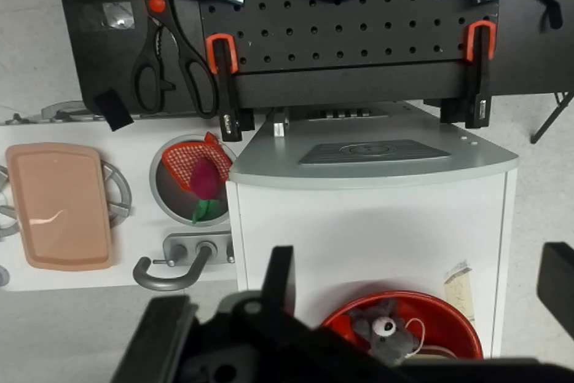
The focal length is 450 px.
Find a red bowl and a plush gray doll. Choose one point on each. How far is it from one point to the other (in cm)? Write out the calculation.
Red bowl: at (452, 334), depth ~ 41.2 cm
Plush gray doll: at (378, 325), depth ~ 38.9 cm
Gap across the image ~ 7.1 cm
Depth gap = 41.2 - 38.9 = 2.3 cm
Distance = sqrt(gap across the image**2 + depth gap**2) = sqrt(7.1**2 + 2.3**2) = 7.5 cm
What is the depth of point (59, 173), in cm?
74.0
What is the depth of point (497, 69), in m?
0.490
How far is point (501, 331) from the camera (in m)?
0.450
